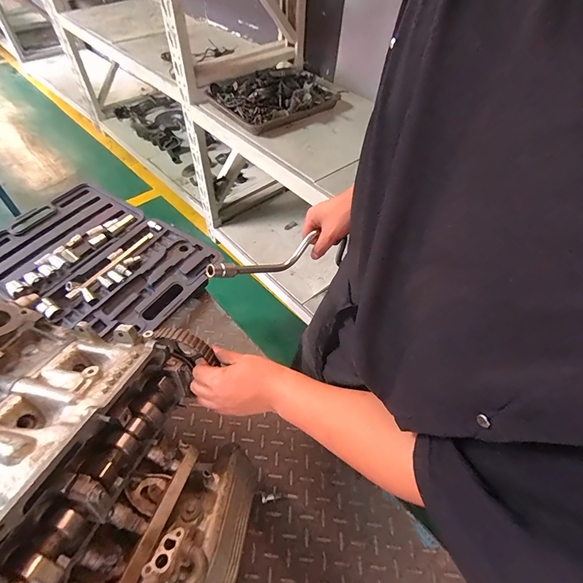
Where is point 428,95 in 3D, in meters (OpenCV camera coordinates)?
(0.095, -0.135, 0.238)

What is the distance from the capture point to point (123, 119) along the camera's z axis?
2.261m

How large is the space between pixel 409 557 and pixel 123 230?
946 mm

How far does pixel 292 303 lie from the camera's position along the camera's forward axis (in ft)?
5.246

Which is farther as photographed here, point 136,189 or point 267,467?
point 136,189

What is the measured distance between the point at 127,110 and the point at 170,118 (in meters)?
0.276

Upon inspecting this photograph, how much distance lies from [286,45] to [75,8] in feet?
4.439

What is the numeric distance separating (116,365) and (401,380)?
1.225ft

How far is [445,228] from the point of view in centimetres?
23.4

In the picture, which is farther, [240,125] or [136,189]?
[136,189]

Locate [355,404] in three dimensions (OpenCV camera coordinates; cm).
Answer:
(7.3, 13.0, 39.6)

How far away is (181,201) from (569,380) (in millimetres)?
2163

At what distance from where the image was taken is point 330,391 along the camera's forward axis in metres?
0.430

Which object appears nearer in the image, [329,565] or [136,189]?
[329,565]

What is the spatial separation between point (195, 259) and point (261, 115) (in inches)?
25.57

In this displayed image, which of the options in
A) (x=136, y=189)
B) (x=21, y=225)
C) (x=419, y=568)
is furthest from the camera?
(x=136, y=189)

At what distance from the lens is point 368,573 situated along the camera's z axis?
536mm

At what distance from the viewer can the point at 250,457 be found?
24.97 inches

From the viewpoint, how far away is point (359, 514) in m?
0.583

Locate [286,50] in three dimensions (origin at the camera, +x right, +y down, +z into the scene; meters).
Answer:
(-0.023, -1.066, 1.524)

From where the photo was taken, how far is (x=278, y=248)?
5.948ft

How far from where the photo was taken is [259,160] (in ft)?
3.898

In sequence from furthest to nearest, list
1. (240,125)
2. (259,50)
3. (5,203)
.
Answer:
(5,203) → (259,50) → (240,125)
